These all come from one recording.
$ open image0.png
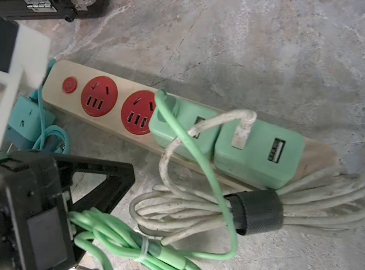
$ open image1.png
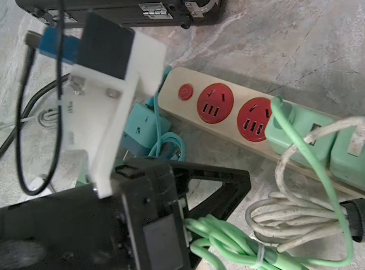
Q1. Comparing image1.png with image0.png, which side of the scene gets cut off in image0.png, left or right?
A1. left

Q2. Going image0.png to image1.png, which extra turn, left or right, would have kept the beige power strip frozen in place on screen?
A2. right

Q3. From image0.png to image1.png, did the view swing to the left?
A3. yes

